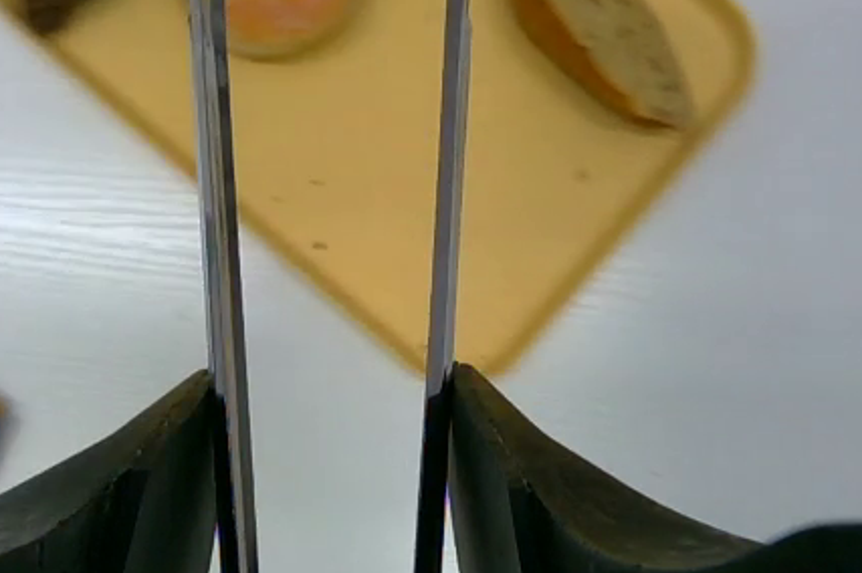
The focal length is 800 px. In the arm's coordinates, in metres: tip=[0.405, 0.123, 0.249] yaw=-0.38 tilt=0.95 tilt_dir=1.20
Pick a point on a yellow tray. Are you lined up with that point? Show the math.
Yellow tray: at (334, 126)
Spot straight below the gripper: (365, 354)
Gap right in the image ≈ -0.013 m
Gap up in the image ≈ 0.105 m
Image right, in the arm's axes = (cos(yaw), sin(yaw)) = (cos(-0.38), sin(-0.38)) = (0.929, -0.371)
Image up, in the arm's axes = (-sin(yaw), cos(yaw)) = (0.371, 0.929)
Move = gap right · image right + gap up · image up = -0.013 · (0.929, -0.371) + 0.105 · (0.371, 0.929) = (0.027, 0.102) m
New position = tip + move = (0.405, 0.123) + (0.027, 0.102) = (0.432, 0.225) m
Length of the move = √(0.027² + 0.102²) = 0.106 m
Lined up (within 0.02 m)? 0.106 ≥ 0.02, so no
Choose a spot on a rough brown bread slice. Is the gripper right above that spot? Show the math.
Rough brown bread slice: at (582, 11)
Spot straight below the gripper: (365, 354)
Gap right in the image ≈ 0.096 m
Gap up in the image ≈ 0.146 m
Image right, in the arm's axes = (cos(yaw), sin(yaw)) = (cos(-0.38), sin(-0.38)) = (0.929, -0.371)
Image up, in the arm's axes = (-sin(yaw), cos(yaw)) = (0.371, 0.929)
Move = gap right · image right + gap up · image up = 0.096 · (0.929, -0.371) + 0.146 · (0.371, 0.929) = (0.143, 0.100) m
New position = tip + move = (0.405, 0.123) + (0.143, 0.100) = (0.548, 0.223) m
Length of the move = √(0.143² + 0.100²) = 0.174 m
Lined up (within 0.02 m)? 0.174 ≥ 0.02, so no
